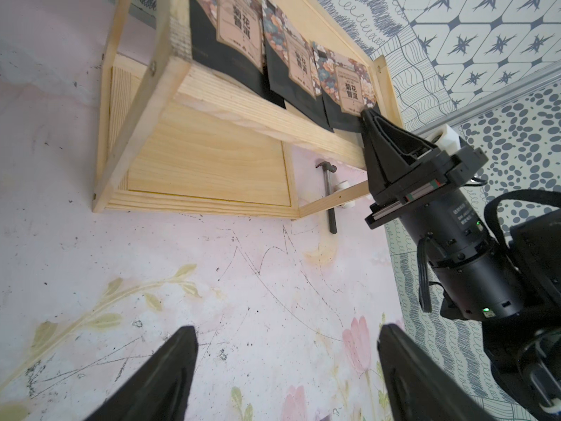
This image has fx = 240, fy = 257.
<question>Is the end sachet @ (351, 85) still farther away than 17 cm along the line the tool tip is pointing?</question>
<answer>yes</answer>
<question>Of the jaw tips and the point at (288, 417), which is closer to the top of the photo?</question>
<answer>the jaw tips</answer>
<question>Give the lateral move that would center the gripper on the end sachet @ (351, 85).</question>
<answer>right by 7.1 cm</answer>
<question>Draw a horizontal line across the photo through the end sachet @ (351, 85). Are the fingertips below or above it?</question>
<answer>below</answer>
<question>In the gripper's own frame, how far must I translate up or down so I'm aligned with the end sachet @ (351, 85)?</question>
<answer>up by 8.1 cm</answer>
